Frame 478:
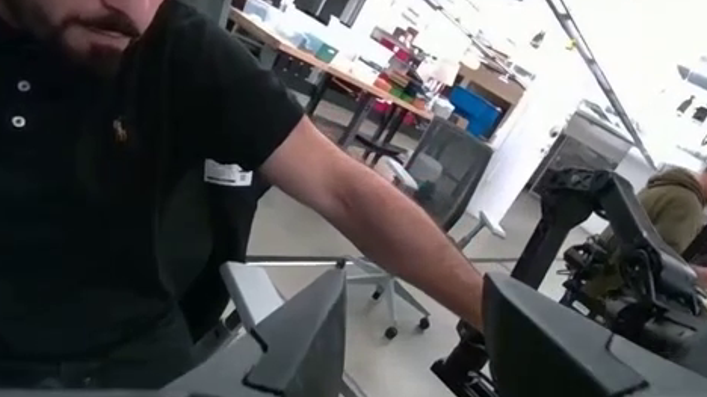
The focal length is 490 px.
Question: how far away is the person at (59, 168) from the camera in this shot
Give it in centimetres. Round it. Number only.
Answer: 50

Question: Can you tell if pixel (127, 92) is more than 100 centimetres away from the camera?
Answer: No

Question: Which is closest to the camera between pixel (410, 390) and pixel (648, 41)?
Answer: pixel (410, 390)

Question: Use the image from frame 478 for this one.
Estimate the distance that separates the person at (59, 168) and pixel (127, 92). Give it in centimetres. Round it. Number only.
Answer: 10

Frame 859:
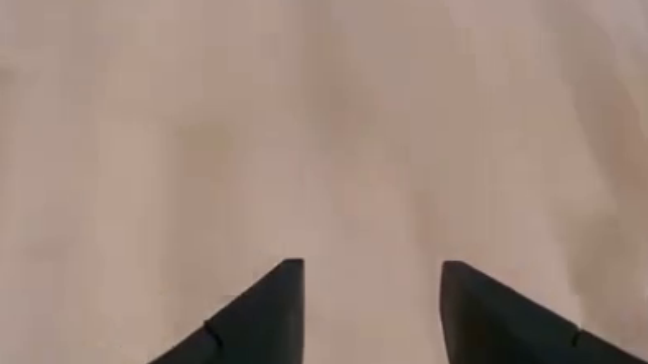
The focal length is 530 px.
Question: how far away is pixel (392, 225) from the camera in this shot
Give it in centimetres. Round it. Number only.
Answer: 32

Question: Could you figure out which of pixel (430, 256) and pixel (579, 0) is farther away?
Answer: pixel (579, 0)

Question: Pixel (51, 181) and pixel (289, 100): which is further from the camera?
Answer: pixel (289, 100)

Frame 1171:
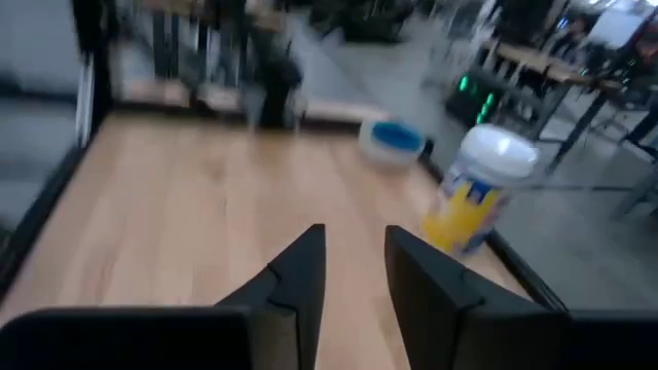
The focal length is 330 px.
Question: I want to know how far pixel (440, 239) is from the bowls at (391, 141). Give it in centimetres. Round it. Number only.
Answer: 31

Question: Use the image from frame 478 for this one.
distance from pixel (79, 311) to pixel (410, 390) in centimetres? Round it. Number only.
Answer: 199

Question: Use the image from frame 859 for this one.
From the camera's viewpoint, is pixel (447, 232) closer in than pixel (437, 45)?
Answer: Yes

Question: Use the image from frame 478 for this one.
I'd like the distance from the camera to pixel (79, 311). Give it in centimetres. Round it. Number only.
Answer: 58

